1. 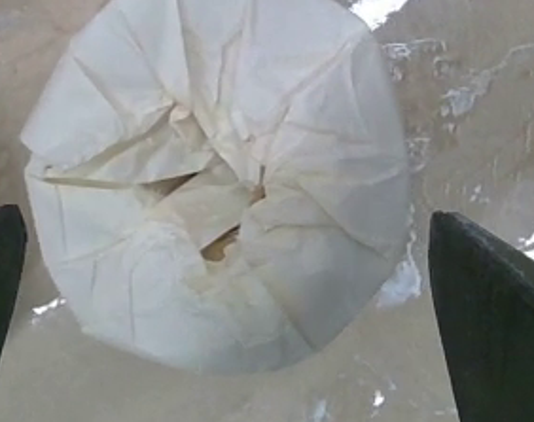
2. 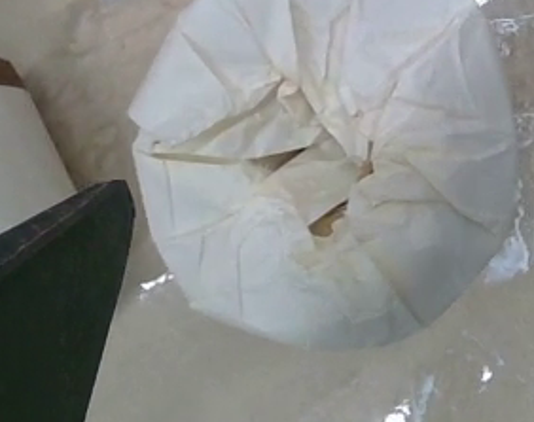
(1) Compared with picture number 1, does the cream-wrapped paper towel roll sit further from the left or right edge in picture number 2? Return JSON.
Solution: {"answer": "left"}
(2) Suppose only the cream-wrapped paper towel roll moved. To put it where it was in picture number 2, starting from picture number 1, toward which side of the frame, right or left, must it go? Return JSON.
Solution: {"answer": "right"}
